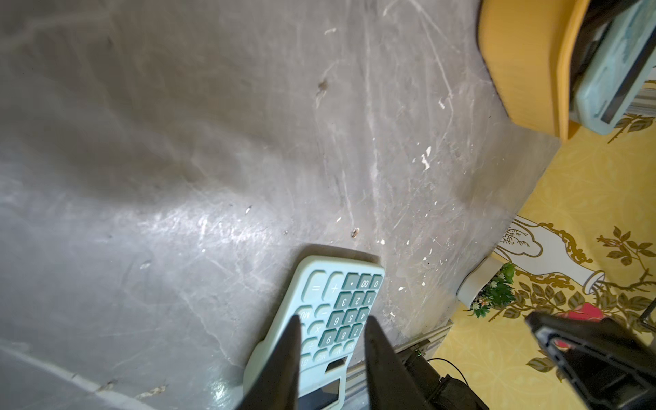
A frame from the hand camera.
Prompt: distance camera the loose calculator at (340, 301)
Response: 19.8 cm or so.

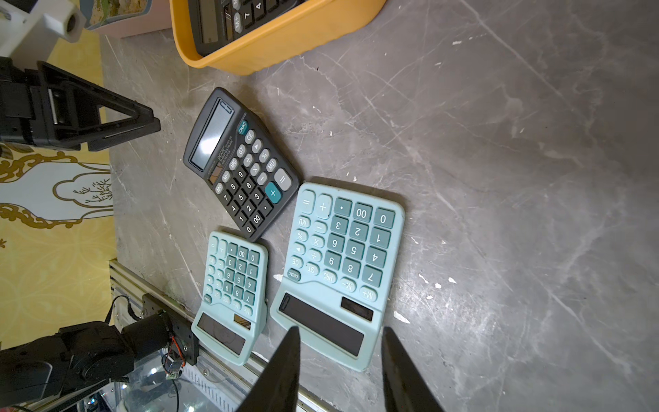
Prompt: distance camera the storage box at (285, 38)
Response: 21.0 cm or so.

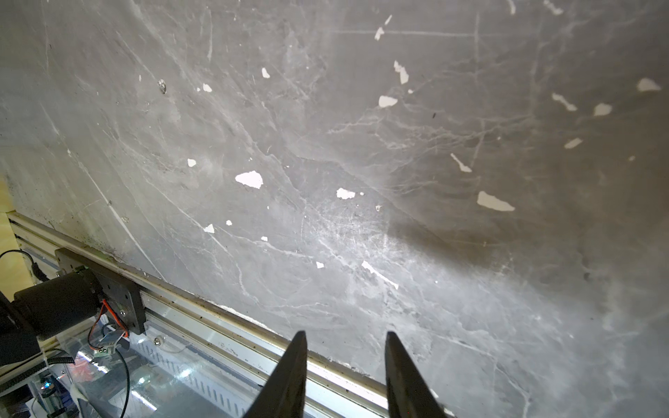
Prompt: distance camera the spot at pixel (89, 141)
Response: 25.7 cm or so.

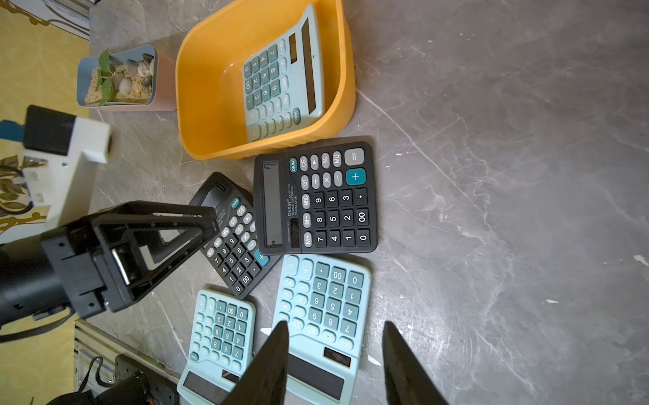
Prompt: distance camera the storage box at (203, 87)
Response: 33.8 cm or so.

